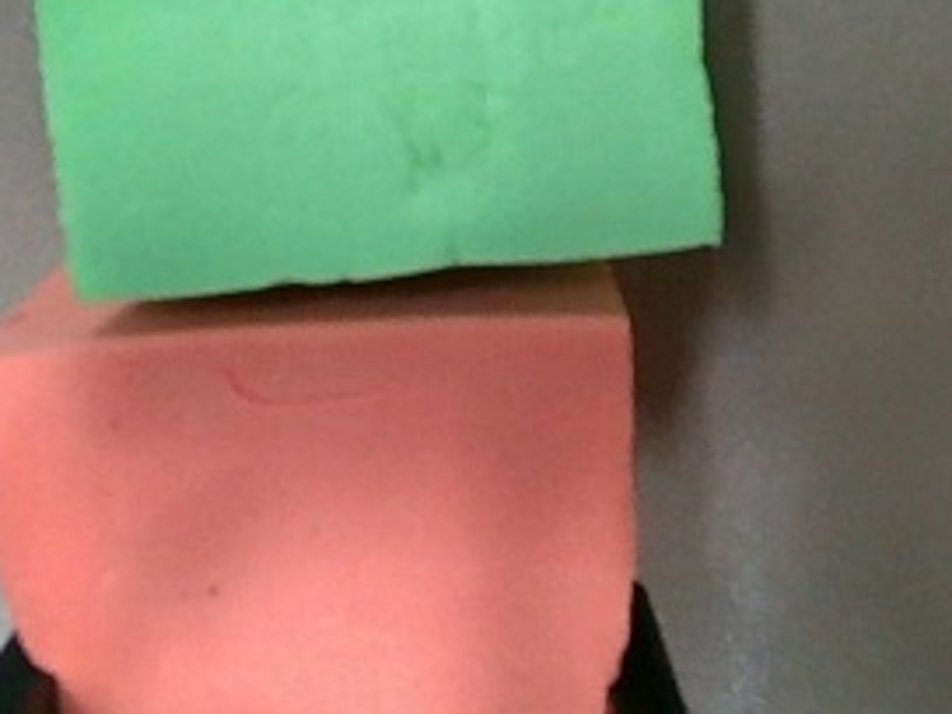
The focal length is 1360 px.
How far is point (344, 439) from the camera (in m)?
0.119
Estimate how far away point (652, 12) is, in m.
0.115
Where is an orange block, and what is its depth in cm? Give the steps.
Location: (320, 600)
Edges: (5, 598), (628, 598)
Apparent size = 628 - 5 = 623 px
True size ≈ 5.7 cm
Depth = focal length · true size / apparent size = 1360 · 5.7 / 623 = 12.4 cm
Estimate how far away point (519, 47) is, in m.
0.115
